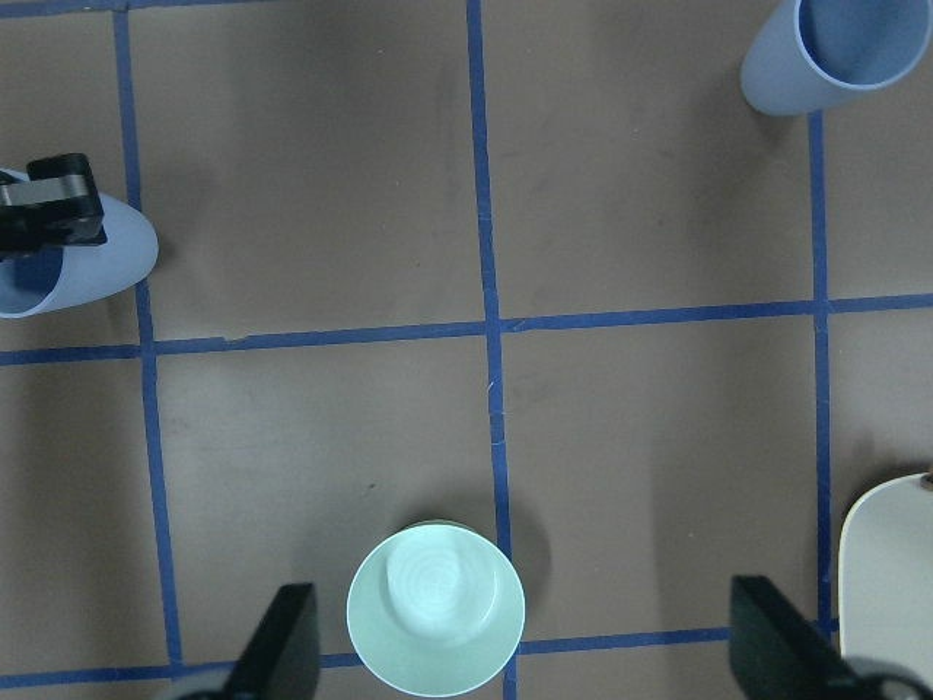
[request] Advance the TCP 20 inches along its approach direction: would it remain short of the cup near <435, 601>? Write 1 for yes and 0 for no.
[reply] 0
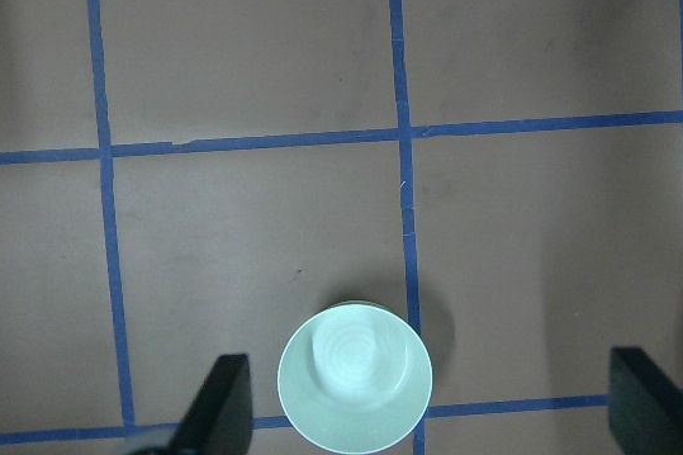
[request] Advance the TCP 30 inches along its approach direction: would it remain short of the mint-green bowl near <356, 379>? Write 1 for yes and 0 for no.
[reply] 0
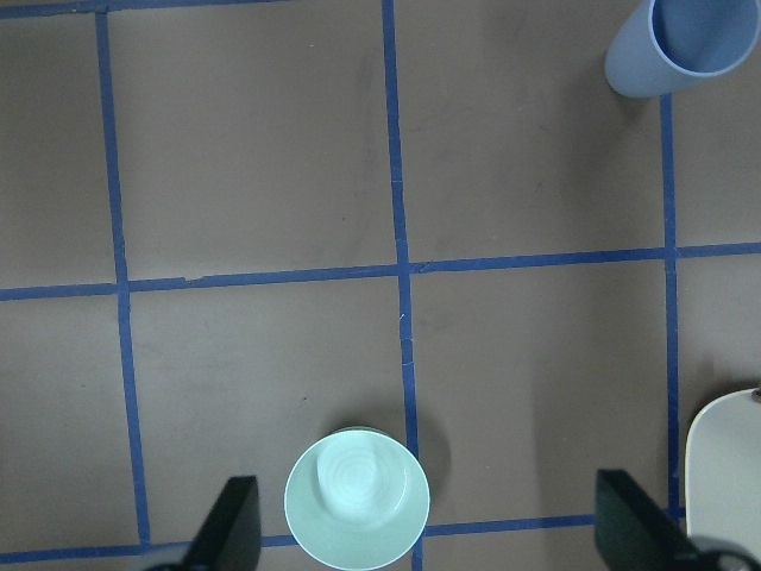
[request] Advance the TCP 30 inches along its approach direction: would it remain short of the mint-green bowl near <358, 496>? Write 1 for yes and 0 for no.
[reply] 0
